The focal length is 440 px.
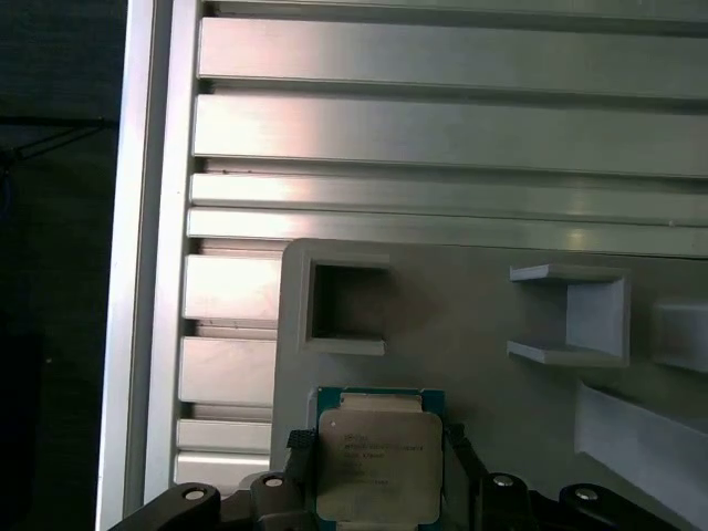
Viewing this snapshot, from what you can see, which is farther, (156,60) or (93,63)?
(93,63)

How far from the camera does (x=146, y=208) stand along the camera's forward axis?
0.215 meters

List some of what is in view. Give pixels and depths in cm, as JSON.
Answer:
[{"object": "grey fixture plate", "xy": [476, 321], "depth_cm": 20.6}, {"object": "square pocket", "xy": [344, 301], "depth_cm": 20.6}, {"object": "cpu", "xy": [381, 456], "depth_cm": 14.0}]

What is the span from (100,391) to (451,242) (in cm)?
110.1

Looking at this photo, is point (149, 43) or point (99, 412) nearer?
point (149, 43)

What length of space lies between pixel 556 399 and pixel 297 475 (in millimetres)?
140

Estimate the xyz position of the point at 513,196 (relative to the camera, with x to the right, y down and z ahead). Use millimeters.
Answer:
(80, -36, 215)

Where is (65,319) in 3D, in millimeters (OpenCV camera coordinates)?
(-696, 120, 1058)

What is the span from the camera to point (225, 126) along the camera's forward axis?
0.711 feet

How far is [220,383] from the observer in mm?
212

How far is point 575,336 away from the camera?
196mm

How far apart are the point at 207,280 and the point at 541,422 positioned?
17.2cm

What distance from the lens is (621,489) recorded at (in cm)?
20.3

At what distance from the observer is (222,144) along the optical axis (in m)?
0.216

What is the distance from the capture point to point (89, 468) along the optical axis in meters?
1.038

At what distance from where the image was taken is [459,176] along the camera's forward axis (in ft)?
0.709

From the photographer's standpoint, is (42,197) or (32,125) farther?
(42,197)

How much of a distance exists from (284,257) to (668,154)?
0.196 meters
